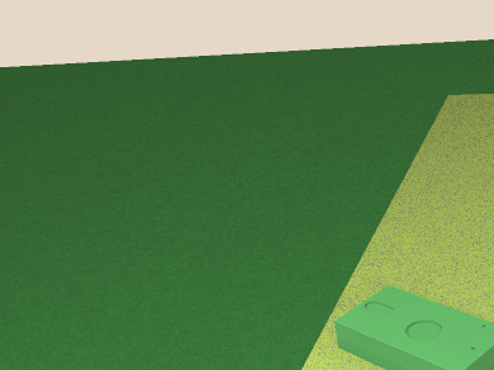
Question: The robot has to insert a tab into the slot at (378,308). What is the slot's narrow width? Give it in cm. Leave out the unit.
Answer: 2.5

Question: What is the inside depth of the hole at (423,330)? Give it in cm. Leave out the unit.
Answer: 0.4

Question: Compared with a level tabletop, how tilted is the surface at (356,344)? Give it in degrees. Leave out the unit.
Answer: 90

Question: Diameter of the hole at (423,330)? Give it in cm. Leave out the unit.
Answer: 5.0

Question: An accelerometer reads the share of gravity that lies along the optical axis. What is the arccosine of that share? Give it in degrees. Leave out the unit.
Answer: 68

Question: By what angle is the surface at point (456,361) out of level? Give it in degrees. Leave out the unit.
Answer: 0

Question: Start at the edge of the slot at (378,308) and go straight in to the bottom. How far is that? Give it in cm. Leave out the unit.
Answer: 0.3

